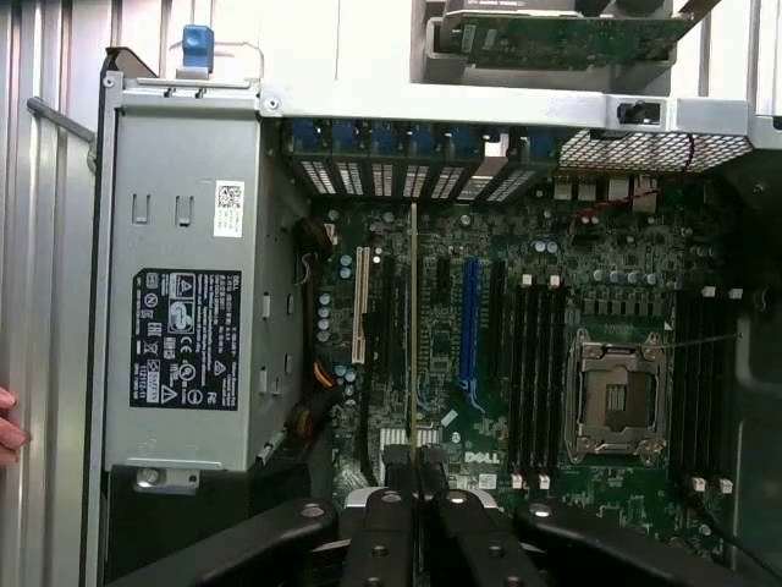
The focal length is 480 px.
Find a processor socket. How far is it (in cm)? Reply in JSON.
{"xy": [615, 409], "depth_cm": 36.5}
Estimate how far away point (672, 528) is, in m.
0.37
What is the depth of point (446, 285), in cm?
36.0
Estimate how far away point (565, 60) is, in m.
0.35
